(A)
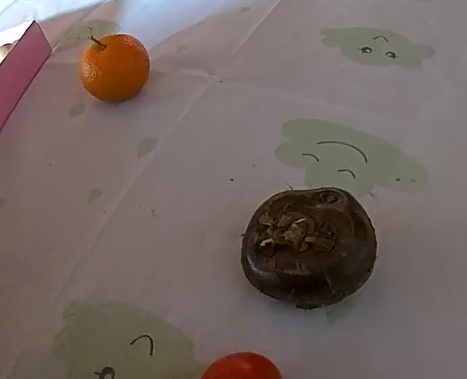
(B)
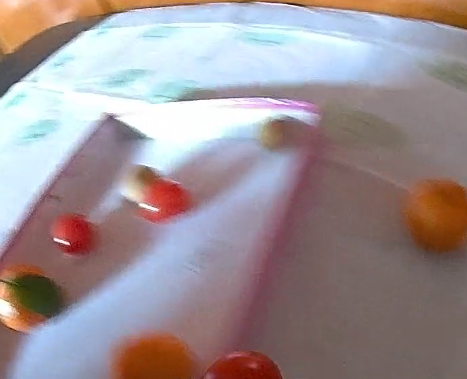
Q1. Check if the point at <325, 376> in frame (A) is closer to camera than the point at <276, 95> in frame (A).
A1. Yes.

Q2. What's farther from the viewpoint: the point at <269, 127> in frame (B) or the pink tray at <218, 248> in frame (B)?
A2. The point at <269, 127> in frame (B).

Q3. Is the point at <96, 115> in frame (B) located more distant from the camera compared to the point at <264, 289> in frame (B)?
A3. Yes.

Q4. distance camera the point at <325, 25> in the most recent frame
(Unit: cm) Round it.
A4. 42 cm.

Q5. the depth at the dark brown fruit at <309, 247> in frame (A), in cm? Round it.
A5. 13 cm.

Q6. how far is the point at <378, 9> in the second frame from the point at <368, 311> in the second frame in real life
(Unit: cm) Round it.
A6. 39 cm.

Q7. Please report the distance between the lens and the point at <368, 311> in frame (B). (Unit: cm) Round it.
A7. 19 cm.

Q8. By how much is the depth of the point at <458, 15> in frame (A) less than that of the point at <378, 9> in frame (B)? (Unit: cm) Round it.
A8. 20 cm.

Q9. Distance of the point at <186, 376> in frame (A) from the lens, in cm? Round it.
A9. 13 cm.

